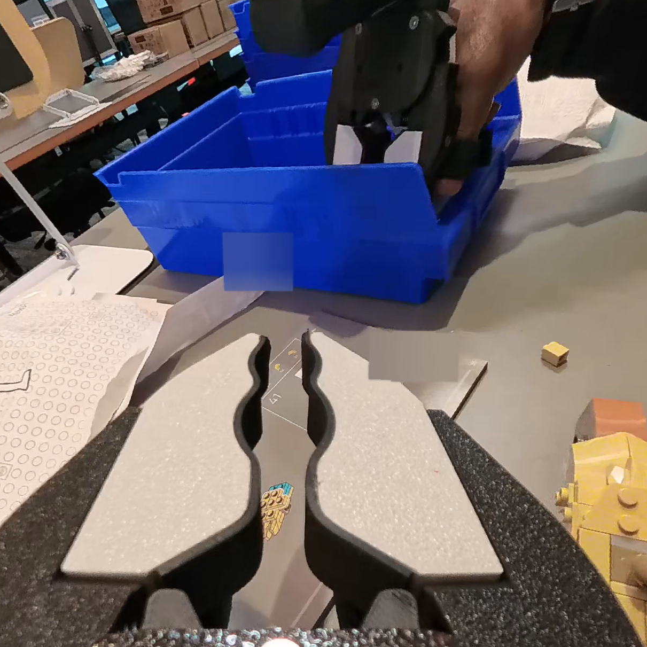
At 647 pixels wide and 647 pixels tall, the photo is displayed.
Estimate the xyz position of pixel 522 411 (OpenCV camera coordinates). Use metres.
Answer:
(0.103, 0.049, 0.231)

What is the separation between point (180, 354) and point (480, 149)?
0.251 meters

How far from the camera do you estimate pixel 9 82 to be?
16.17 inches

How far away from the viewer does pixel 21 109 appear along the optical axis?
0.419 meters

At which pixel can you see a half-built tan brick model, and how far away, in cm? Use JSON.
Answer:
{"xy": [646, 545], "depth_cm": 12.7}

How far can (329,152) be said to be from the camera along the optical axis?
0.325 m

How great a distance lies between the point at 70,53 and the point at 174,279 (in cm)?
180.5

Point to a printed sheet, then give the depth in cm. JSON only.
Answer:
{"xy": [7, 422], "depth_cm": 24.7}

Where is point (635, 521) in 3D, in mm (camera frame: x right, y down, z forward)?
(92, 60, 130)

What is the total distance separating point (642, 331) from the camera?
0.259m

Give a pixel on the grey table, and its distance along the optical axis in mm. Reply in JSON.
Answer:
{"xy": [640, 250], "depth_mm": 314}

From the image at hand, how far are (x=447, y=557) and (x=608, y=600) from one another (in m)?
0.021

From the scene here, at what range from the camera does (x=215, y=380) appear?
3.95 inches

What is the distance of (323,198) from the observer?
11.01 inches

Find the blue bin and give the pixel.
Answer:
(274, 217)

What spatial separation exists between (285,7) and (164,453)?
20.9 cm

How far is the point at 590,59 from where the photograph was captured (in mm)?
300

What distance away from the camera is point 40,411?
0.254 metres

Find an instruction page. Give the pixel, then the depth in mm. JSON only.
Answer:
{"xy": [288, 395], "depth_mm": 266}
